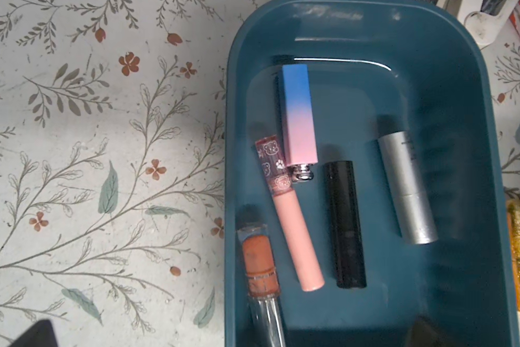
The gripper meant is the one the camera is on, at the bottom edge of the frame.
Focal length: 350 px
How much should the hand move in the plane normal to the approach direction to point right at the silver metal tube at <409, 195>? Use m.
Right: 0.128 metres, down: 0.060 metres.
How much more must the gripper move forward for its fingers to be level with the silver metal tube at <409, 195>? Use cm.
Around 14.3 centimetres.
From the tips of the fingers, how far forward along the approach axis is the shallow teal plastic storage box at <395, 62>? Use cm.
Around 20.3 centimetres.
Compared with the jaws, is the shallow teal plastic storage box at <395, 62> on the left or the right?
Right.
